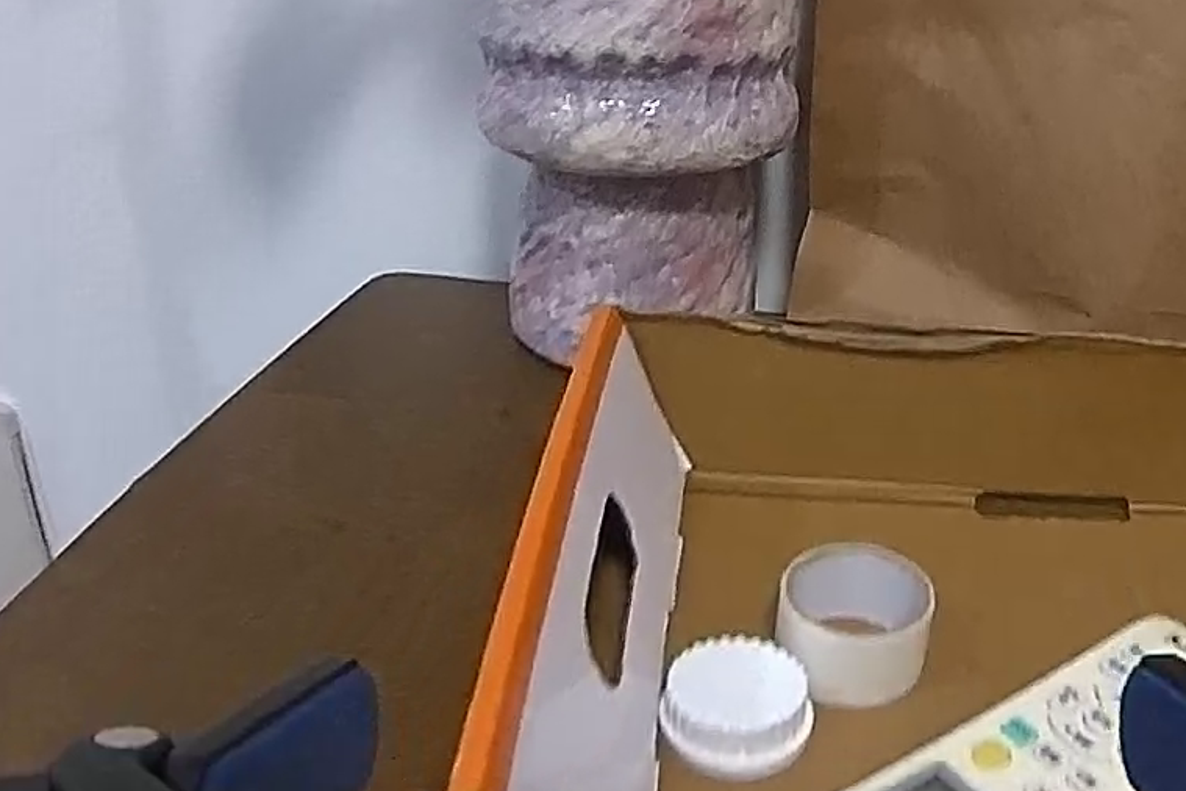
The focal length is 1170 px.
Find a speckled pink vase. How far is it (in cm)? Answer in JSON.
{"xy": [641, 30], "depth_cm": 41.0}
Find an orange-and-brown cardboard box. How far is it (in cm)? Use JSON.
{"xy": [1074, 490], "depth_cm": 41.5}
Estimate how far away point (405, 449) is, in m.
0.432
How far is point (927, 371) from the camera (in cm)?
39.4
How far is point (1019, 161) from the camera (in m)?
0.464
